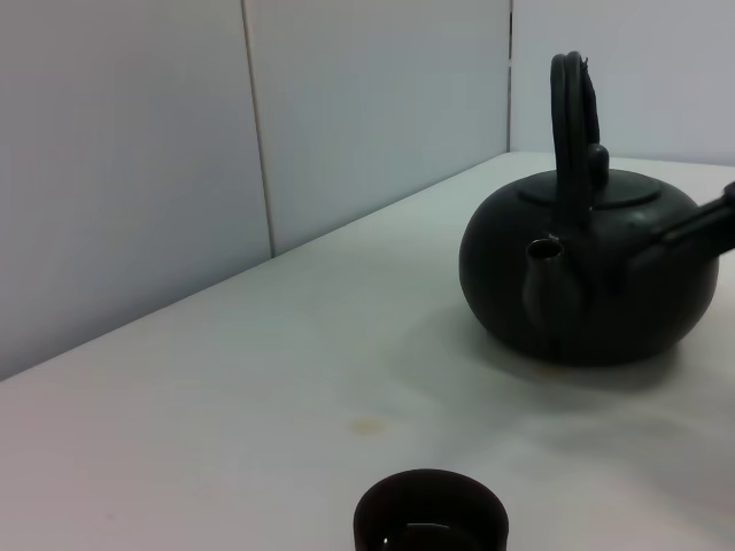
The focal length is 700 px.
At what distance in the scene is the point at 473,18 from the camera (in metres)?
0.72

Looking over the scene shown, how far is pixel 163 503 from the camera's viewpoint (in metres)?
0.30

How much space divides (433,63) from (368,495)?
1.719 feet

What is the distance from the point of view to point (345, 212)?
24.66 inches

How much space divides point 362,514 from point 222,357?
19.6 centimetres

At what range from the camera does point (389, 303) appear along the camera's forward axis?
1.529 feet

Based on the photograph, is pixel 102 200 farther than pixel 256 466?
Yes

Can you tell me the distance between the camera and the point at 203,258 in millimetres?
515

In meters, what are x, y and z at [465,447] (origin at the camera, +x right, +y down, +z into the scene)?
(0.048, 0.076, 0.316)

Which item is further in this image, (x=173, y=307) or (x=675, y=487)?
(x=173, y=307)

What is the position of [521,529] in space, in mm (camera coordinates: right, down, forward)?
(61, 95, 267)

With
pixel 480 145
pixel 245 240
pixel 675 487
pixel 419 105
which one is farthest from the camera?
pixel 480 145

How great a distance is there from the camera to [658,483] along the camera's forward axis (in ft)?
0.94

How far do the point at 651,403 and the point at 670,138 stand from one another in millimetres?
484

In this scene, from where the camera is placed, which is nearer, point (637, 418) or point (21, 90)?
point (637, 418)

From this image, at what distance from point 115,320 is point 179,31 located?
0.20 meters

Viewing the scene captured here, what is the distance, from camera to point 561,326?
34.2 cm

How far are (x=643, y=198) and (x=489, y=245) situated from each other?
7.8cm

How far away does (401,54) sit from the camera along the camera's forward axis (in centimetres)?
64.0

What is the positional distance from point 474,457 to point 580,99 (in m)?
0.18

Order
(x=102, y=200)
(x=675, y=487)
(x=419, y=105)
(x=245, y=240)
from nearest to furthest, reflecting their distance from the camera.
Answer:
(x=675, y=487) → (x=102, y=200) → (x=245, y=240) → (x=419, y=105)

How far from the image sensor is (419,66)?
0.67 m

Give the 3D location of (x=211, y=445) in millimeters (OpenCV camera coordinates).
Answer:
(-70, 79, 332)
